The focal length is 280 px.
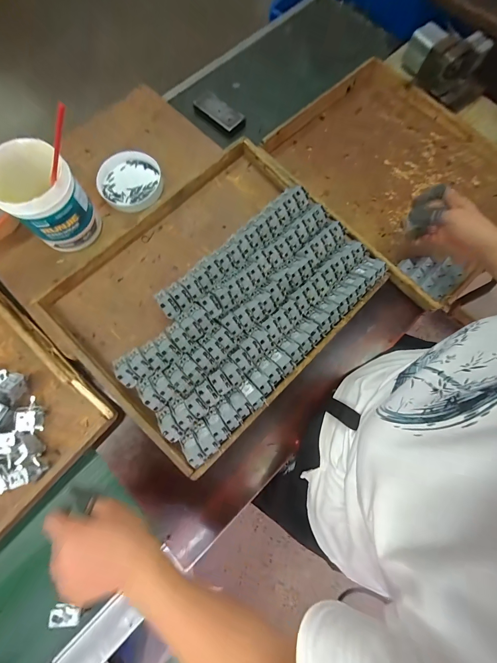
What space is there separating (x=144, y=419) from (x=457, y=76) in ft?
3.213

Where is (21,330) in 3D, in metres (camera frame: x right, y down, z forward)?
(-0.387, -0.002, 0.482)

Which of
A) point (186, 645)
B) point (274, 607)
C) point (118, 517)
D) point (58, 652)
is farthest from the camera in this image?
point (274, 607)

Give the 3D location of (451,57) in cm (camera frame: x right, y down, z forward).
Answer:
(44.4, -59.8, 61.8)

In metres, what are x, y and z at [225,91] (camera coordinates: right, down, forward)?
(-0.060, -0.636, 0.750)

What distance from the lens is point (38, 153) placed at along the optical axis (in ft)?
1.432

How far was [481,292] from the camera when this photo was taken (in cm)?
97.5

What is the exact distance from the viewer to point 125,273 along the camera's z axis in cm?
51.0

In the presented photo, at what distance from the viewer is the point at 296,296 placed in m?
0.481

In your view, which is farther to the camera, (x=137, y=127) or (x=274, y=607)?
(x=274, y=607)

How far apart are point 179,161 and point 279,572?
4.367 feet

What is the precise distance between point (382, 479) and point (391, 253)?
48.1cm

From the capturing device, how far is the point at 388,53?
69.3 centimetres

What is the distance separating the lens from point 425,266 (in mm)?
545

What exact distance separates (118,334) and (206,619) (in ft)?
1.293

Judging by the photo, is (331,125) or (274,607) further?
(274,607)

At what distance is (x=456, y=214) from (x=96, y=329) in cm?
61.2

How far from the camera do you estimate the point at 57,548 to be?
1.032 ft

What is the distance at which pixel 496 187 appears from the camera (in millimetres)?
595

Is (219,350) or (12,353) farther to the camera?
(12,353)

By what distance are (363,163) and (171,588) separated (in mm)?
810

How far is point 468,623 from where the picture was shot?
0.128 metres

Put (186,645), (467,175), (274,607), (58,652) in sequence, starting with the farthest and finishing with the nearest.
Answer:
(274,607) > (467,175) > (58,652) > (186,645)
